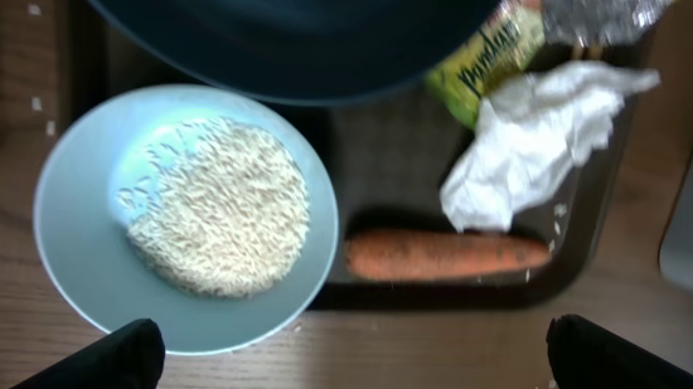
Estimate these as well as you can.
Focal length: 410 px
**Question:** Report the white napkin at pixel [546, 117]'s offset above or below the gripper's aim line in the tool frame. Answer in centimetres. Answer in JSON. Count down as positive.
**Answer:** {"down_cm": -1.3}

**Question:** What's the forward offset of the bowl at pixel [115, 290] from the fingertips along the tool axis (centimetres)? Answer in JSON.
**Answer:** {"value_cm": 7.9}

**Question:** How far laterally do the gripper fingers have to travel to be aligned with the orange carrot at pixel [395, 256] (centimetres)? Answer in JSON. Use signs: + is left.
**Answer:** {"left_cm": -2.1}

